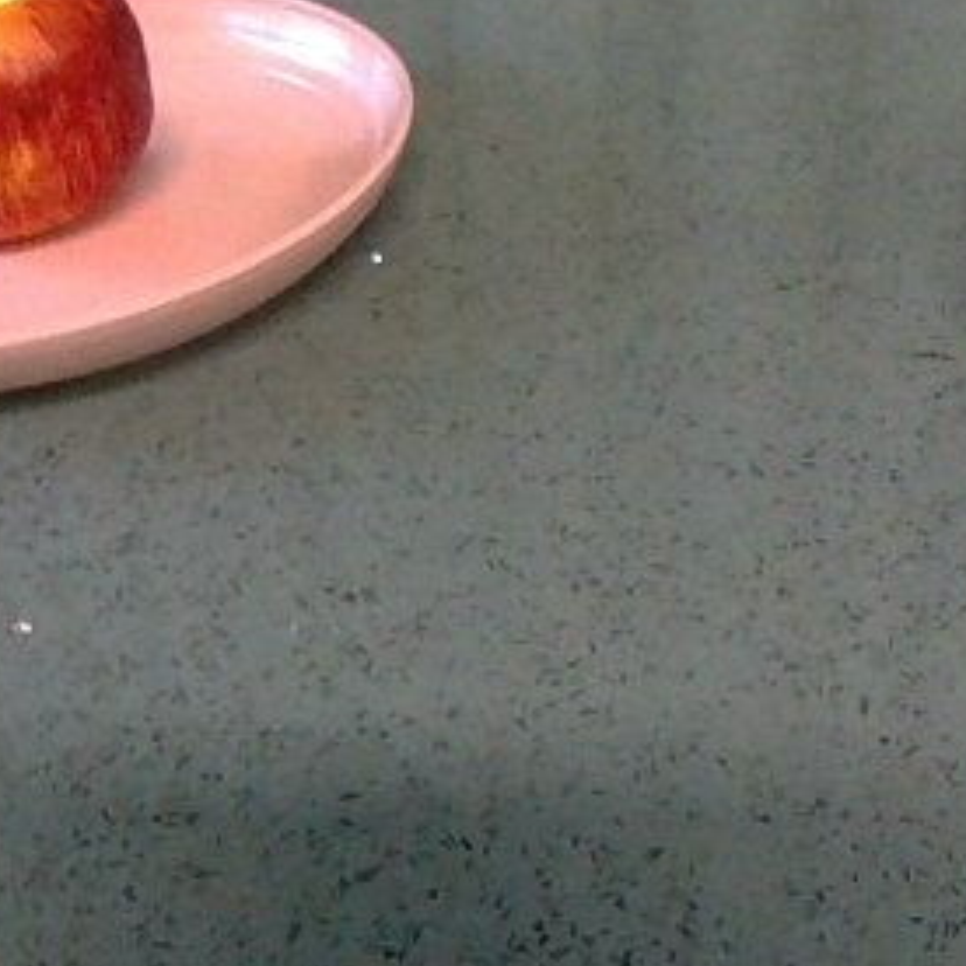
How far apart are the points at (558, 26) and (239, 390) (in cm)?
21.3
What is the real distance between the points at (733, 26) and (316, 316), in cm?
21.4
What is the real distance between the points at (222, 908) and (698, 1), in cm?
36.7
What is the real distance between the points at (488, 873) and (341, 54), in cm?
26.0
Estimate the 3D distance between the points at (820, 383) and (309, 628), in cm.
12.5
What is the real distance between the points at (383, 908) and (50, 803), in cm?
5.9
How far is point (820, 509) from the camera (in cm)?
27.5
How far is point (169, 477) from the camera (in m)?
0.28
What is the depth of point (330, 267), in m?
0.34
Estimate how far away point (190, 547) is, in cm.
26.7
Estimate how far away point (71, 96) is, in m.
0.32
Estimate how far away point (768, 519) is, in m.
0.27
